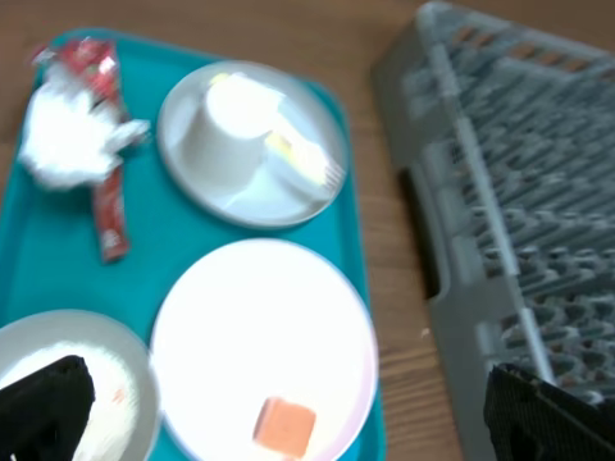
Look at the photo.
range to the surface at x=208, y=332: 331 mm
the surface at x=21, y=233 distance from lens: 303 mm
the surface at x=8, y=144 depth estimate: 329 mm
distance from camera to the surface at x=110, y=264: 323 mm
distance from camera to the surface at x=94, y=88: 298 mm
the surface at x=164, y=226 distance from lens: 352 mm
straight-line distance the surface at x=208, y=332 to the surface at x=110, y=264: 94 mm
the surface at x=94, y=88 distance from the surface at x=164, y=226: 119 mm
